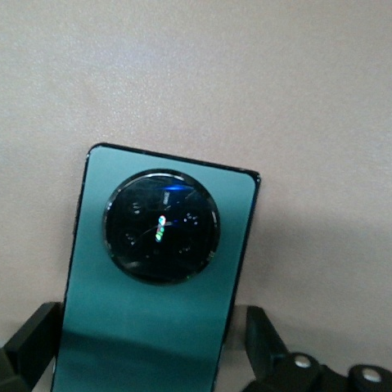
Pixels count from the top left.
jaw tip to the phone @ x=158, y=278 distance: 5 cm
